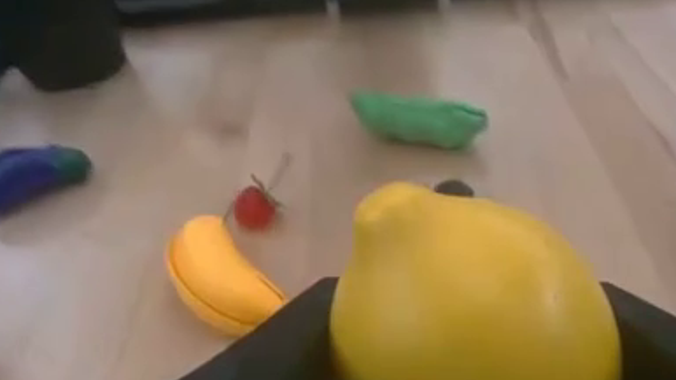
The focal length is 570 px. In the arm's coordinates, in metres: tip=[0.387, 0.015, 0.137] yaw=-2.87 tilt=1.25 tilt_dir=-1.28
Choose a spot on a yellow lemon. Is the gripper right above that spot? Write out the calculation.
Yellow lemon: pixel (473, 342)
Where the gripper would land: (461, 320)
Gap right in the image ≈ 0.000 m
Gap up in the image ≈ -0.025 m
Image right, in the arm's axes = (cos(yaw), sin(yaw)) = (cos(-2.87), sin(-2.87)) = (-0.963, -0.268)
Image up, in the arm's axes = (-sin(yaw), cos(yaw)) = (0.268, -0.963)
Move = gap right * image right + gap up * image up = 0.000 * (-0.963, -0.268) + (-0.025) * (0.268, -0.963) = (-0.007, 0.024) m
New position = tip + move = (0.387, 0.015) + (-0.007, 0.024) = (0.380, 0.039) m
Length of the move = sqrt((-0.007)^2 + 0.024^2) = 0.025 m
Lined up (within 0.02 m)? 0.025 >= 0.02, so no
